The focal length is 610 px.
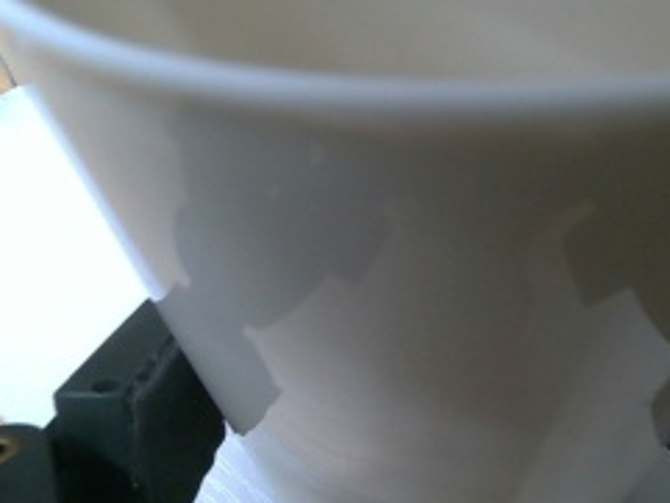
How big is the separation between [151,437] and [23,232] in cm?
12.9

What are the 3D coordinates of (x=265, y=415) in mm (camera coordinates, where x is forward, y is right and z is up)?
(62, -7, -17)

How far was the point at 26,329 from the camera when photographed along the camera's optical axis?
15.1 centimetres

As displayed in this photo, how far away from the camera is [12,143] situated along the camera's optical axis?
0.671ft

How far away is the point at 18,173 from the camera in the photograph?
193 mm

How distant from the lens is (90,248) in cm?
16.9

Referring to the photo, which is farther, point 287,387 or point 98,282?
point 98,282

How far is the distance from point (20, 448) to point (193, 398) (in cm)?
2.0

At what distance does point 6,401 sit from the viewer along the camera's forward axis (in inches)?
5.43

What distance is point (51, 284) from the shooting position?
0.527 feet

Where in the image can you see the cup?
(462, 251)

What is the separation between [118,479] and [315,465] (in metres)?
0.021

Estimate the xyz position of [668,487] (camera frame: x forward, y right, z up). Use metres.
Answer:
(0.114, 0.066, -0.047)

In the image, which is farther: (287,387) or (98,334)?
(98,334)

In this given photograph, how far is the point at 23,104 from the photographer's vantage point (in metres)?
0.219

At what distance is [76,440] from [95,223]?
0.390ft

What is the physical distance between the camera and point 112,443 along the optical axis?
0.215ft
